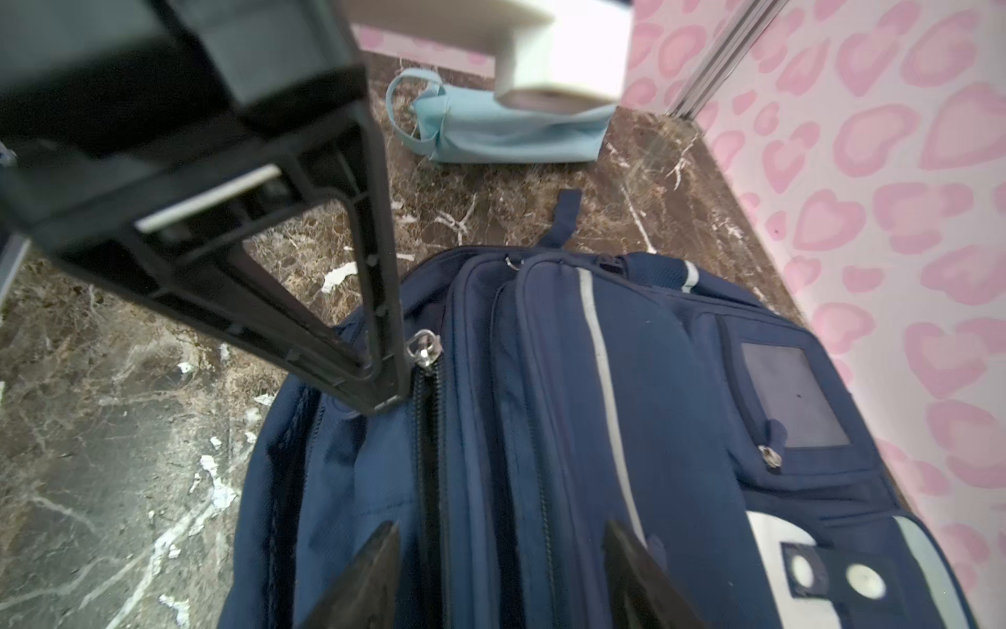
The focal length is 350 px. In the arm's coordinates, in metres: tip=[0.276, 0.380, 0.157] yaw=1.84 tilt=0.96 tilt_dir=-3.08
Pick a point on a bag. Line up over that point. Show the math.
Bag: pixel (626, 435)
Going straight down, the gripper lands at: (475, 514)
Offset right in the picture ≈ 0.078 m
Offset up in the picture ≈ 0.029 m
Picture right, in the arm's axes = (cos(yaw), sin(yaw)) = (cos(1.84), sin(1.84)) = (-0.266, 0.964)
Picture up, in the arm's axes = (-sin(yaw), cos(yaw)) = (-0.964, -0.266)
Move = offset right × picture right + offset up × picture up = 0.078 × (-0.266, 0.964) + 0.029 × (-0.964, -0.266) = (-0.049, 0.067) m
Target = tip + move = (0.276, 0.380) + (-0.049, 0.067) = (0.227, 0.447) m
Distance to move = √((-0.049)² + 0.067²) = 0.083 m
Already lined up (within 0.02 m)? 0.083 ≥ 0.02, so no
